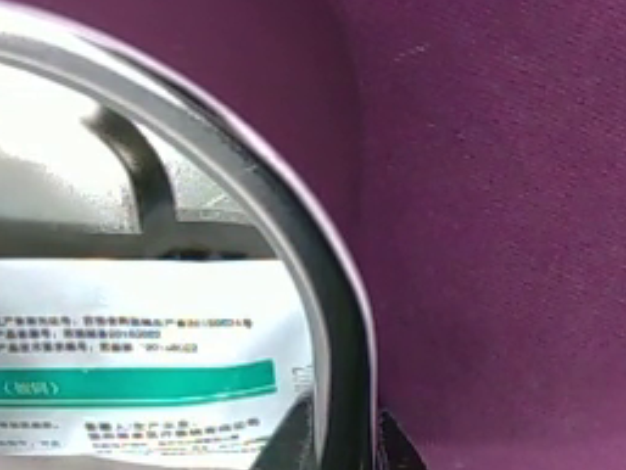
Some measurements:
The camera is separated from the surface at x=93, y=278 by 0.128 m.
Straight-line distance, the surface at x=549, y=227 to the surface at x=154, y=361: 0.057 m.
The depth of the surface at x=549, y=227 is 0.117 m.
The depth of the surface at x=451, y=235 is 0.121 m.
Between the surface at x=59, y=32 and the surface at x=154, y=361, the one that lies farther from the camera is the surface at x=154, y=361.
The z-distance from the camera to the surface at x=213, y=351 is 0.132 m.
